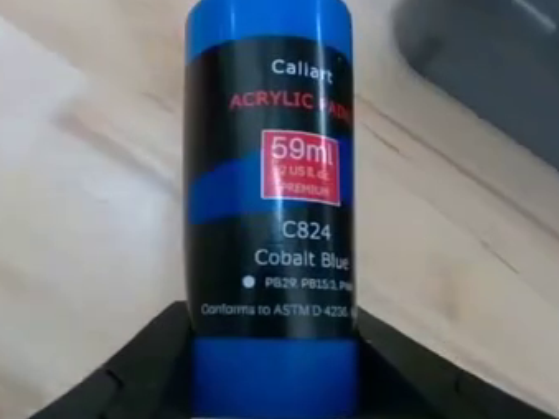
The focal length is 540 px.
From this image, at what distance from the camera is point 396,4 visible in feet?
0.72

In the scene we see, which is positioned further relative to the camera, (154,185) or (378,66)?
(378,66)

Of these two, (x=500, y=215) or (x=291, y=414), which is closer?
(x=291, y=414)

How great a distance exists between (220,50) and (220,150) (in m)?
0.02

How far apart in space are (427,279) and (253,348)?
126 millimetres

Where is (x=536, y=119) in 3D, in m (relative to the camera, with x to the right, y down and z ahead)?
(0.093, -0.033, 0.210)

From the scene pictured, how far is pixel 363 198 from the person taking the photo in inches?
7.74

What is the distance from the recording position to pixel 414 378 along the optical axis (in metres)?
0.07

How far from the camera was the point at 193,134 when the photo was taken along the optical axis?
0.10m

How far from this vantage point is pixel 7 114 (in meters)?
0.17

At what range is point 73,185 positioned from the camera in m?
0.17

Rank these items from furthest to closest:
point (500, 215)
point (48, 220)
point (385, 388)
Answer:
point (500, 215) → point (48, 220) → point (385, 388)

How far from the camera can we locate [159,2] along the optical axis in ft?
0.64

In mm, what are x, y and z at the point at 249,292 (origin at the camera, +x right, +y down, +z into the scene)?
(-5, 13, 84)

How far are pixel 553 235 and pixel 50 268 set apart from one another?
18.1 centimetres

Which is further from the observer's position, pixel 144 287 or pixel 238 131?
pixel 144 287

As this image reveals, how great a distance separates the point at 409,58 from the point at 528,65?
4.5 centimetres

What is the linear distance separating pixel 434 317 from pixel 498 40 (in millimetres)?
107

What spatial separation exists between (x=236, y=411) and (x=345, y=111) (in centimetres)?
5.5

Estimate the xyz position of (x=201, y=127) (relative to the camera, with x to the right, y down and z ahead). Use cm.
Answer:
(-1.4, -1.4, 9.5)

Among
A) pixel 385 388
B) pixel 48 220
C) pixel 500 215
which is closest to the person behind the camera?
pixel 385 388

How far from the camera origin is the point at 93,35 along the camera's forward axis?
18.6cm

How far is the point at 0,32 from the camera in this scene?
0.585 feet
